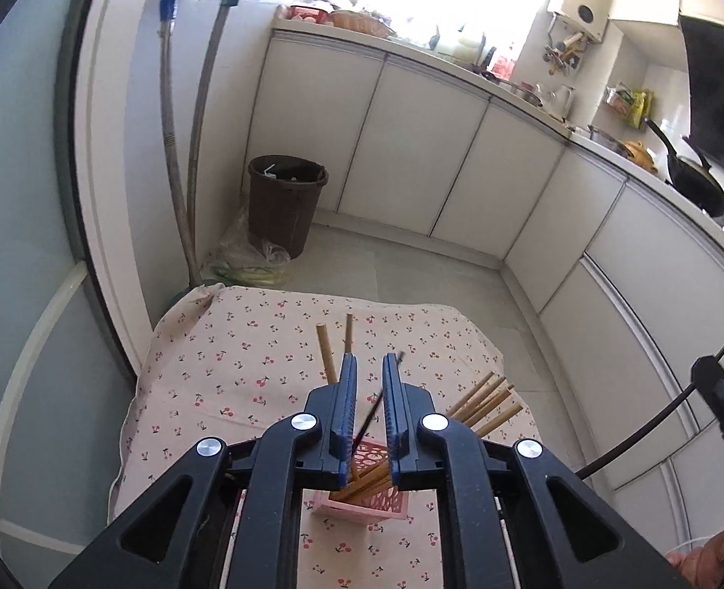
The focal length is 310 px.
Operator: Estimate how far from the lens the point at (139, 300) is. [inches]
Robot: The camera is 12.8 inches from the point at (139, 300).
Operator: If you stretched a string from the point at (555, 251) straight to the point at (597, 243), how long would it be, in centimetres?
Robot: roughly 21.2 centimetres
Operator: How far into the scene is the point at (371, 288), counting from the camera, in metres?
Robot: The camera is 1.050 metres from the point at (371, 288).
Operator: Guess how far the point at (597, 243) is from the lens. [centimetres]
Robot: Its depth is about 79.7 centimetres.
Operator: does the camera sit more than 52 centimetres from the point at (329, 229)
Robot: Yes.
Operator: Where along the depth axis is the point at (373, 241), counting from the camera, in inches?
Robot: The camera is 50.5 inches from the point at (373, 241).
